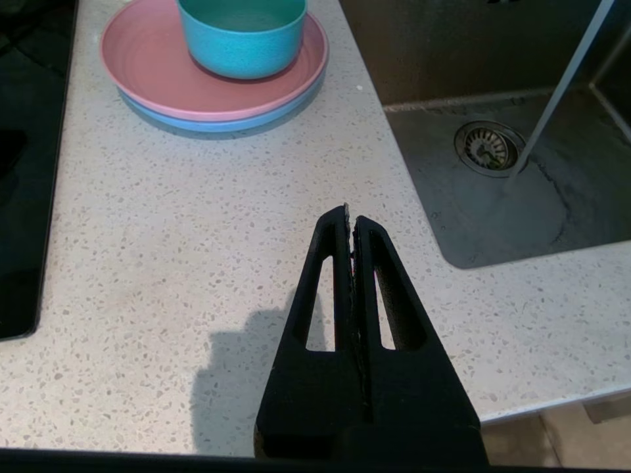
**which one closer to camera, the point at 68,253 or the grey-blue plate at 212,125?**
point at 68,253

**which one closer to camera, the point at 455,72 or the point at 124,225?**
point at 124,225

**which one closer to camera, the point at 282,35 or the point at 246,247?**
point at 246,247

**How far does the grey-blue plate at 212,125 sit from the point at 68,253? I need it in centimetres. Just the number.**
13.4

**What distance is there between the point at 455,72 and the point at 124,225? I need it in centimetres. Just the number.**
56.5

